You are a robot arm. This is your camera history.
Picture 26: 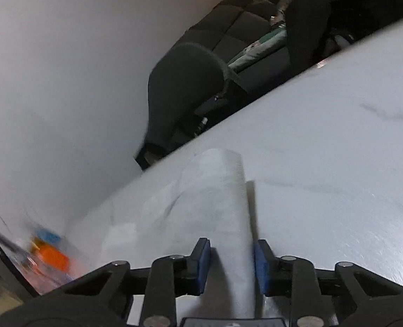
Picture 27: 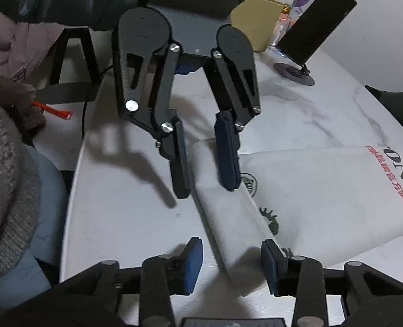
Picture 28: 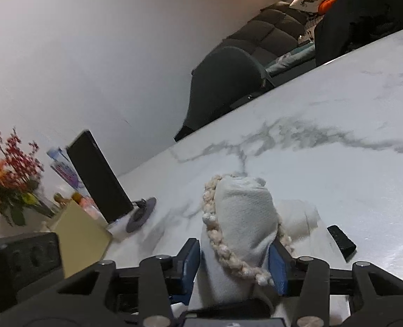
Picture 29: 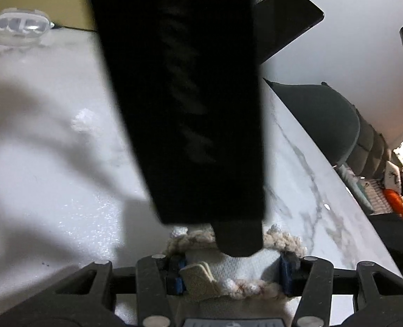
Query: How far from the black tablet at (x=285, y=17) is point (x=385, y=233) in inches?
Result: 28.5 in
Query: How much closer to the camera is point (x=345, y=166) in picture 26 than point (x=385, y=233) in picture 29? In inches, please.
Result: 19.6 in
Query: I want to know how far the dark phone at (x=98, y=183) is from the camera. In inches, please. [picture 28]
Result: 17.6 in
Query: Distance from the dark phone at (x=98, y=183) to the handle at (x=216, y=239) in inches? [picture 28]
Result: 15.2 in
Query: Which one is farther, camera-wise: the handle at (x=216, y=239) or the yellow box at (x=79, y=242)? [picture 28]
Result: the yellow box
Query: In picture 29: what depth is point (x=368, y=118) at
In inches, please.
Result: 79.0 in
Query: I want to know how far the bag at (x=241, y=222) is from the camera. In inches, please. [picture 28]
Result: 4.5 in
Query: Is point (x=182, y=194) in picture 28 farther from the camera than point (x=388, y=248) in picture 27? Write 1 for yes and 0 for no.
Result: 1
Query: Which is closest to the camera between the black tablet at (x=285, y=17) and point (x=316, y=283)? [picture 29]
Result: point (x=316, y=283)
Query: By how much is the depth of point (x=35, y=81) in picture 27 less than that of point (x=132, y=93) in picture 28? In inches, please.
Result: 13.9 in
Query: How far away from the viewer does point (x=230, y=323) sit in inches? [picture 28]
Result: 2.2 in
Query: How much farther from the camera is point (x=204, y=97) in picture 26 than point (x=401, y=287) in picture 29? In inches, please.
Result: 40.5 in
